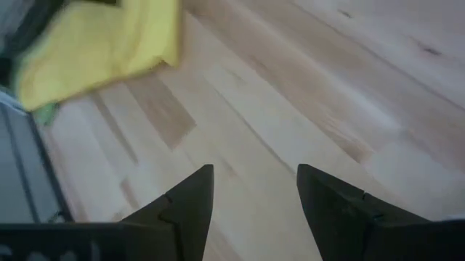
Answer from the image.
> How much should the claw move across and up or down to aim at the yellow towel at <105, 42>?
Left by 0.199m / up by 0.058m.
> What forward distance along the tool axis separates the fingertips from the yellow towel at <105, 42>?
0.274m.
